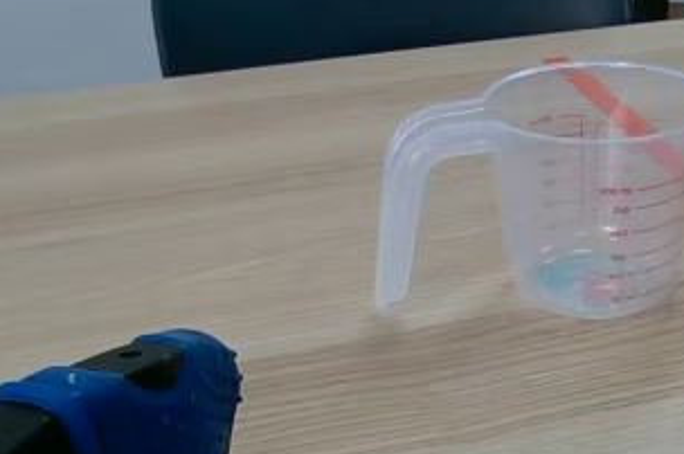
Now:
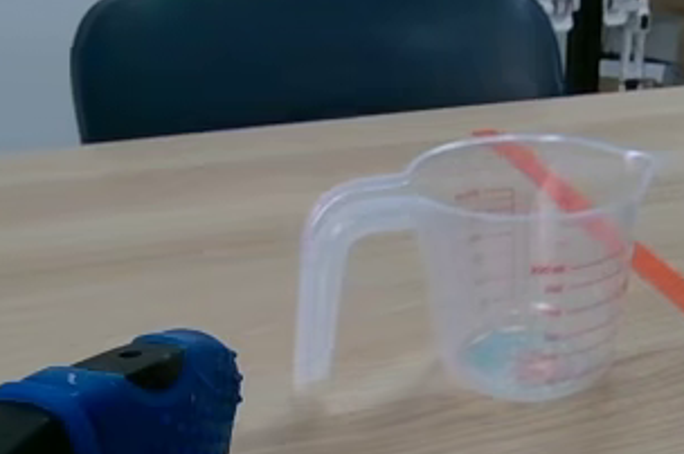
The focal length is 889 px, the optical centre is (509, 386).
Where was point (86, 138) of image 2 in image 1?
[168, 71]
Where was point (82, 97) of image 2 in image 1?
[163, 31]
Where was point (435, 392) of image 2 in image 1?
[507, 309]
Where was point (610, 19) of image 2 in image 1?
out of view
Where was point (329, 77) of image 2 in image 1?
[399, 8]
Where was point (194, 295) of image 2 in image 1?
[279, 220]
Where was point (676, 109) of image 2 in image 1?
out of view
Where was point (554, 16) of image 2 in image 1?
out of view
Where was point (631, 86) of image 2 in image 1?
out of view
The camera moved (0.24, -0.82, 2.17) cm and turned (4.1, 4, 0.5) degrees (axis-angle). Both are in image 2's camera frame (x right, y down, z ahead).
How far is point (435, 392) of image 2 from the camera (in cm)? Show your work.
Match in image 1: (507, 309)
Lens distortion: small
Corrected for the turn = (507, 309) rotated by (-4.1, -4, -0.5) degrees = (445, 373)
Parallax in y = 373 − 392 = -19 px
Pixels from centre = 373 − 386 = -13 px
Depth = (focal length × move down − pixels from centre × move ahead) ÷ parallax = (889 × (-0.82) − (-13) × 2.17) ÷ (-19) = (-728.98 − (-28.21)) ÷ (-19) = -700.77 ÷ (-19) = 36.9 cm
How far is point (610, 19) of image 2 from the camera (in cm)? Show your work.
Match in image 1: out of view, so can't triangulate
Estimated depth ≈ 205.7 cm
